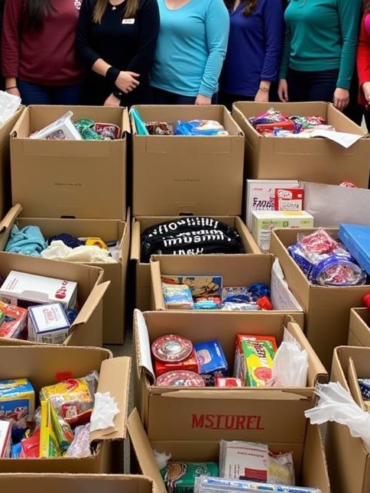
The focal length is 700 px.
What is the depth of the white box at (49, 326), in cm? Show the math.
Edges: (27, 324), (70, 324)
True span ~ 11.9 cm
Span in pixels = 70 - 27 = 43 px
Depth = focal length * true span / span in pixels = 700 * 11.9 / 43 = 193.7 cm
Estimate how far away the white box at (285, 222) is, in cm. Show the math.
Edges: (256, 244), (313, 217)
True span ~ 22.0 cm
Span in pixels = sqrt((313 - 256)**2 + (244 - 217)**2) = 63 px
Depth = focal length * true span / span in pixels = 700 * 22.0 / 63 = 244.4 cm
